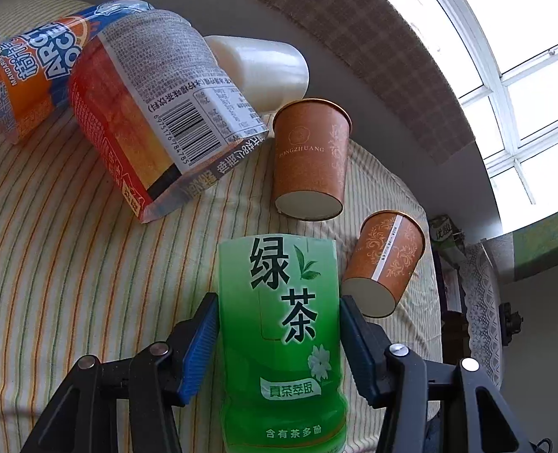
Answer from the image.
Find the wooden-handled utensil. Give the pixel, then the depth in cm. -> Not in view.
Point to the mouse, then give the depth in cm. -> Not in frame.
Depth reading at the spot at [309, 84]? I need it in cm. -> About 38.1cm.
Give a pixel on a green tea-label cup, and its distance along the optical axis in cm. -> [280, 346], 9.3cm
